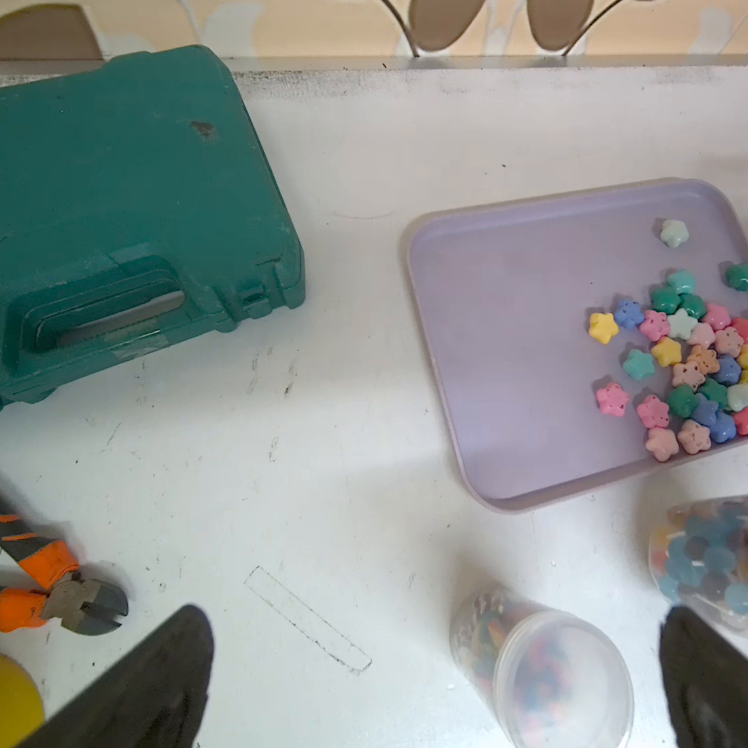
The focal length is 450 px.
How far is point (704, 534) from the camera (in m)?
0.256
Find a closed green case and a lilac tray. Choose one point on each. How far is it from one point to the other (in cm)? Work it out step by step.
Closed green case: at (37, 217), depth: about 26.6 cm
Lilac tray: at (423, 308), depth: about 34.6 cm
Gap across the image: about 22.9 cm
Depth gap = 34.6 - 26.6 = 8.0 cm
Total distance = sqrt(gap across the image^2 + depth gap^2) = sqrt(22.9^2 + 8.0^2) = 24.3 cm
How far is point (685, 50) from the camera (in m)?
0.501
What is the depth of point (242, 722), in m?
0.256
